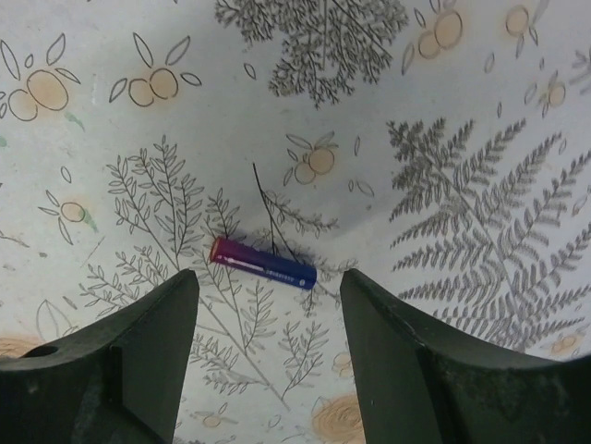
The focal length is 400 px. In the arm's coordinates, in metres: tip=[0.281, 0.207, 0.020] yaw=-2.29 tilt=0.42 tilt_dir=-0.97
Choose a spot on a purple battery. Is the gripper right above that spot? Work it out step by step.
Purple battery: pixel (233, 254)
Going straight down, the gripper lands at: (265, 257)
Error right in the picture ≈ -0.013 m
Error up in the picture ≈ 0.002 m
Picture right, in the arm's axes = (cos(yaw), sin(yaw)) = (cos(-2.29), sin(-2.29)) = (-0.659, -0.752)
Picture up, in the arm's axes = (-sin(yaw), cos(yaw)) = (0.752, -0.659)
Move = error right × picture right + error up × picture up = -0.013 × (-0.659, -0.752) + 0.002 × (0.752, -0.659) = (0.010, 0.008) m
Target = tip + move = (0.281, 0.207) + (0.010, 0.008) = (0.291, 0.215) m
Length of the move = √(0.010² + 0.008²) = 0.013 m
Lined up (within 0.02 m)? 0.013 < 0.02, so yes
